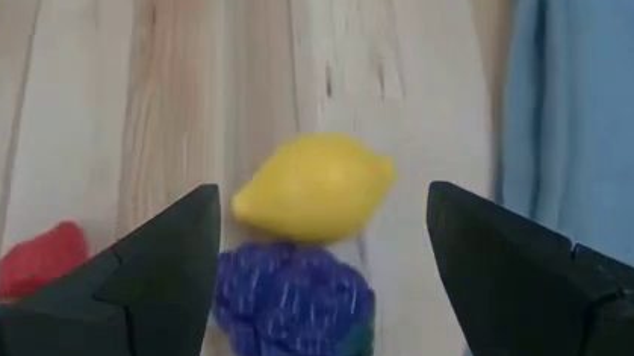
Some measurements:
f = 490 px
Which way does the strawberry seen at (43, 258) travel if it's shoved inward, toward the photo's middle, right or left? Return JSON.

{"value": "right"}

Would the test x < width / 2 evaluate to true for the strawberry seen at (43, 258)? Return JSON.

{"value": "yes"}

